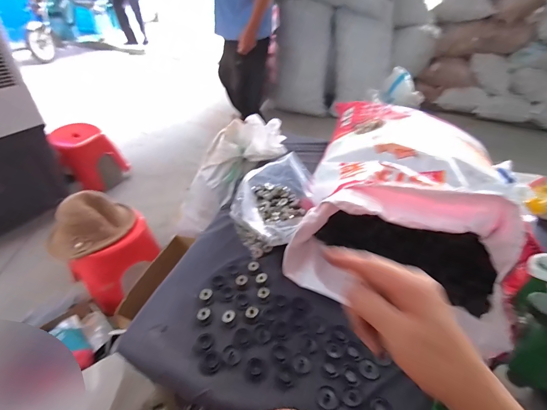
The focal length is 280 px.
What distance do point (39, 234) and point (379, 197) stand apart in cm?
144.8

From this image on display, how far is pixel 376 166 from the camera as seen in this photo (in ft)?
2.219

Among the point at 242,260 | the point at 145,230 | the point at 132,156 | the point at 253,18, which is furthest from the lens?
the point at 132,156

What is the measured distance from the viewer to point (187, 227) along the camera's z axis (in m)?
1.074

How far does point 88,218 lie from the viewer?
93.2 centimetres

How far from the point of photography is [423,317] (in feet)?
0.663

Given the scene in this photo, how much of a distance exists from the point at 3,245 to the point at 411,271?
5.356ft

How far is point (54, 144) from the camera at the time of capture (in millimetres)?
1368

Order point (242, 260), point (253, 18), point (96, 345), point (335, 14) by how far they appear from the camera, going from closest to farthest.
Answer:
1. point (242, 260)
2. point (96, 345)
3. point (253, 18)
4. point (335, 14)

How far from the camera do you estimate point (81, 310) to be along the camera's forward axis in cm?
95.1

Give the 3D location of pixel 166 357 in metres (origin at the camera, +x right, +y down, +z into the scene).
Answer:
(-0.175, 0.250, 0.468)

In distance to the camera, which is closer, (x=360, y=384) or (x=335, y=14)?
(x=360, y=384)

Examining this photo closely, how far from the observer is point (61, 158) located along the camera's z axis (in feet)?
4.705

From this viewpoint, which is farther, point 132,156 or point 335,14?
point 335,14

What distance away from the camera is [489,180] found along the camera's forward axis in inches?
24.55

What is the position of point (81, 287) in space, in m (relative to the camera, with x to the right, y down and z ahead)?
(-0.641, 0.274, 0.950)

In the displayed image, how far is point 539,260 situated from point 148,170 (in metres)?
2.045

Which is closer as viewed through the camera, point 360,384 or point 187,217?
point 360,384

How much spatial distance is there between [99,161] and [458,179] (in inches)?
62.95

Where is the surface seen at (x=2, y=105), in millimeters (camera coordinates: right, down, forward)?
(-1042, -382, 1097)

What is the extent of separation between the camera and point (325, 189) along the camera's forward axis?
668 mm

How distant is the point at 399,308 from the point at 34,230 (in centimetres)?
159.1

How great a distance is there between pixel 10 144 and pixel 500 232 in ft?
5.540
